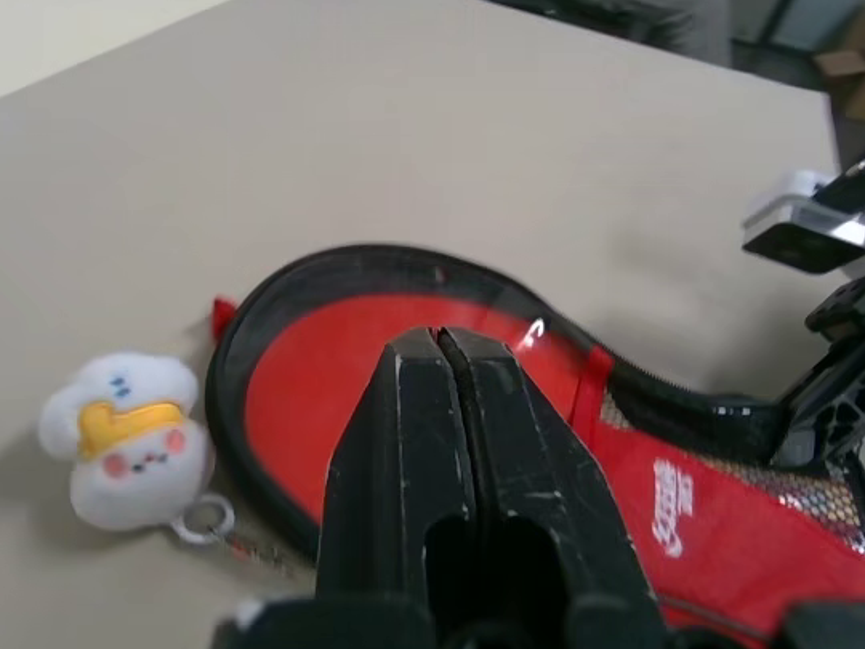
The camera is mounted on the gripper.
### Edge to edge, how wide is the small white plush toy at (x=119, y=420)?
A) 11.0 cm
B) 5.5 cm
B

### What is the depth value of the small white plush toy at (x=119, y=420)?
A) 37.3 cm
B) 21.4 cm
B

